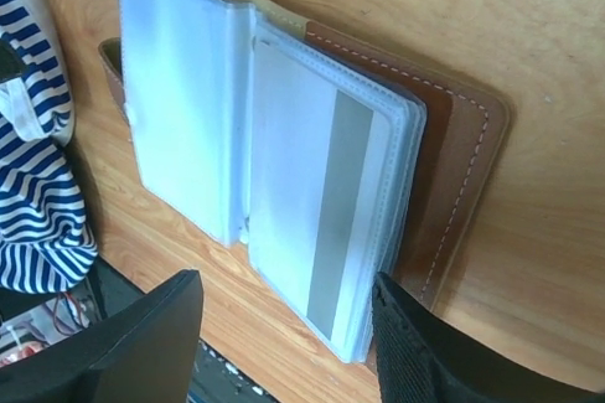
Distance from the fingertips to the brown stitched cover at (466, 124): 0.065 m.
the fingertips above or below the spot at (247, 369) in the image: Above.
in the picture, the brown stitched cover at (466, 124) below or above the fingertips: Above.
